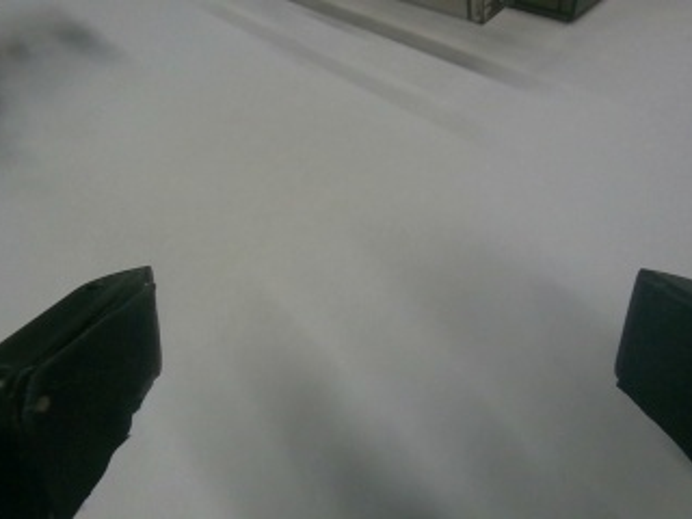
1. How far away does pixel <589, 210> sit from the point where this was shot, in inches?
approx. 7 inches
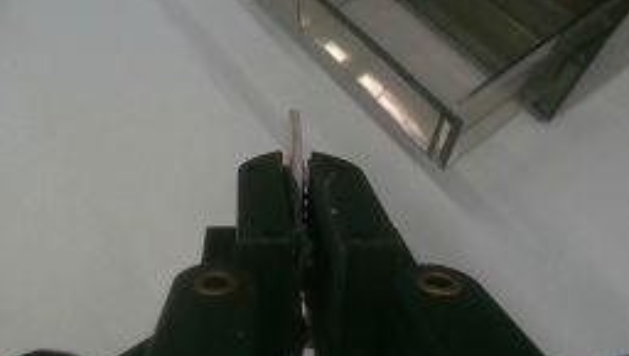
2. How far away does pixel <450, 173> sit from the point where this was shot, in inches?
approx. 9 inches
